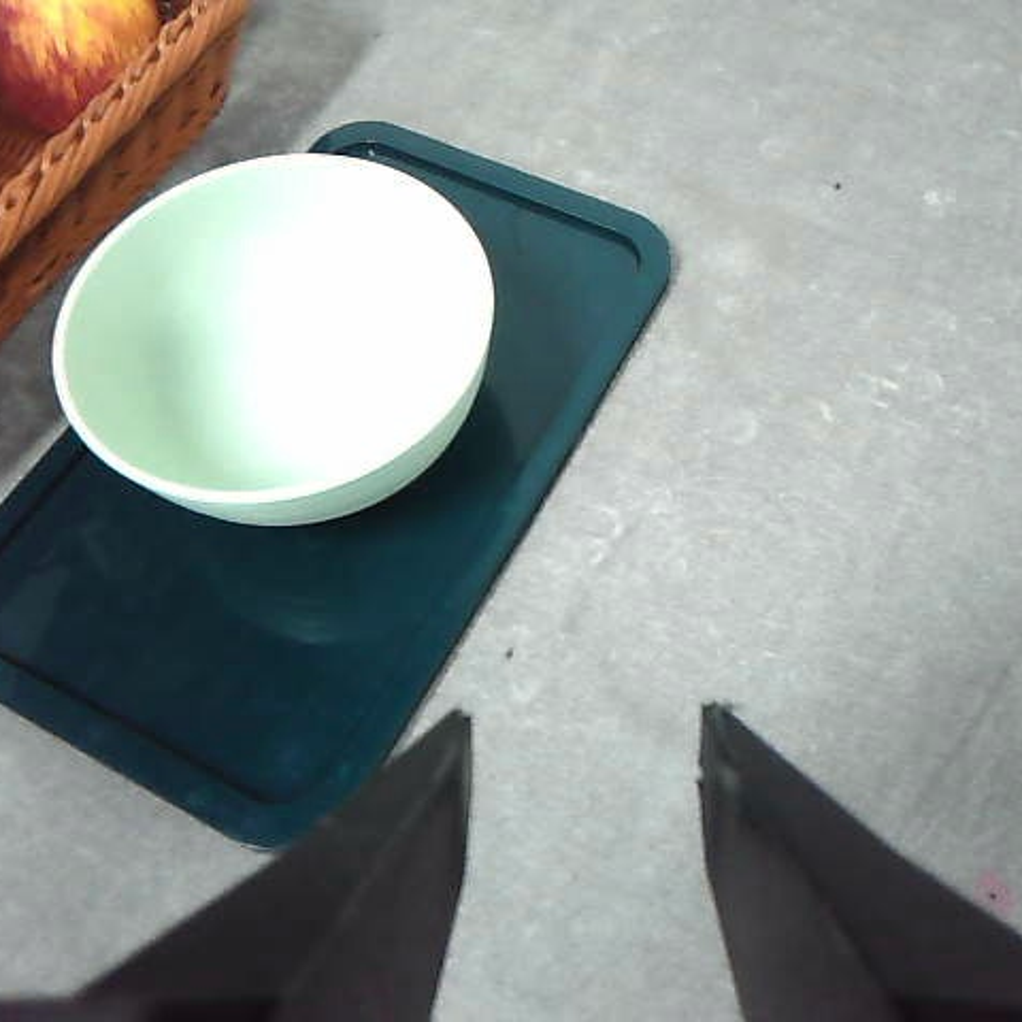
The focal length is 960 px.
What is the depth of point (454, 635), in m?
0.310
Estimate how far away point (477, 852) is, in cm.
28.4
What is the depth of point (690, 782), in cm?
29.3
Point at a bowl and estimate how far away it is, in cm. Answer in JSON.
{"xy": [273, 339], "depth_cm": 35.1}
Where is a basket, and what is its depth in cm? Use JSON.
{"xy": [37, 196], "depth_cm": 32.3}
